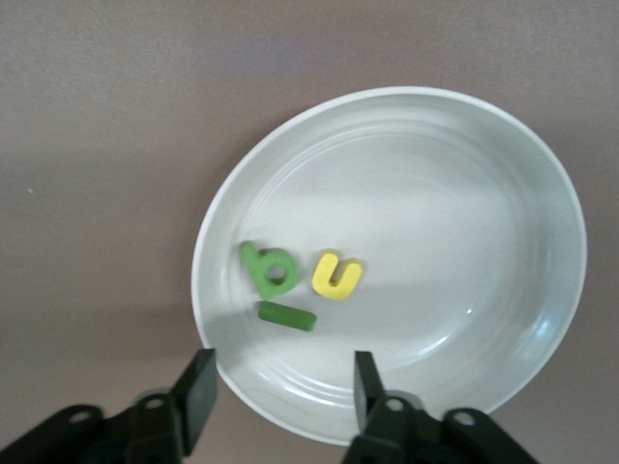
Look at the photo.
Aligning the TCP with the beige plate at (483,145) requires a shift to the right.
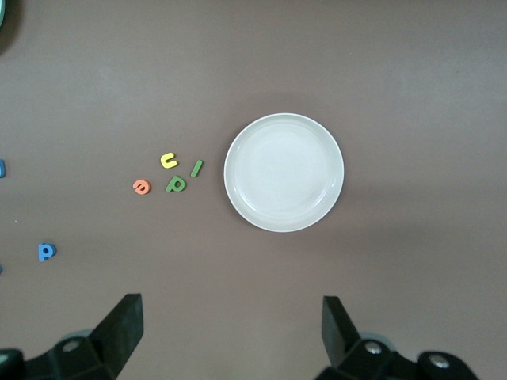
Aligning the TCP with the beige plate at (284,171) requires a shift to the right.
